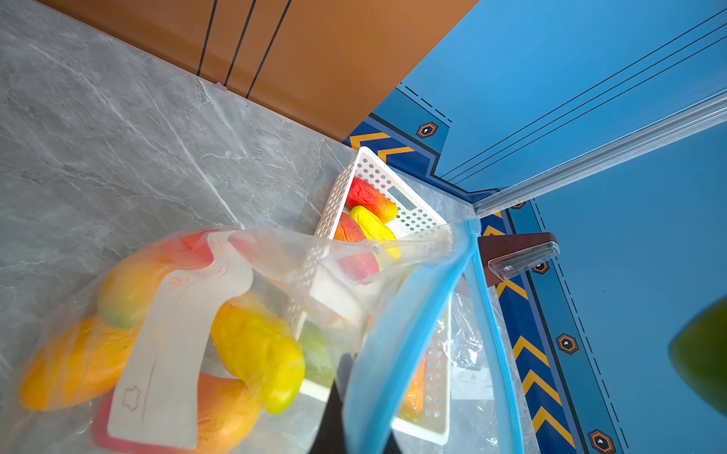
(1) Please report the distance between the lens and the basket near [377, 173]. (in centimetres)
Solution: Maybe 45.9 cm.
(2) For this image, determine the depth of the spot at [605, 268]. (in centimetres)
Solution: Estimated at 63.6 cm.
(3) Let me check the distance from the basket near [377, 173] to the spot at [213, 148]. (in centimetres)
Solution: 25.9 cm or so.
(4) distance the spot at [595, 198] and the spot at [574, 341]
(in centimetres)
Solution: Somewhere around 35.6 cm.
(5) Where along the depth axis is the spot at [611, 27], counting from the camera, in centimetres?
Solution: It's 38.8 cm away.
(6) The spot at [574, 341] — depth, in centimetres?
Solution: Looks like 65.8 cm.
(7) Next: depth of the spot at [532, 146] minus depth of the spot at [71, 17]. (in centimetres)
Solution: Something like 33.2 cm.
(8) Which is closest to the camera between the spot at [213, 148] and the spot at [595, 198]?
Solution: It looks like the spot at [213, 148] is nearer.
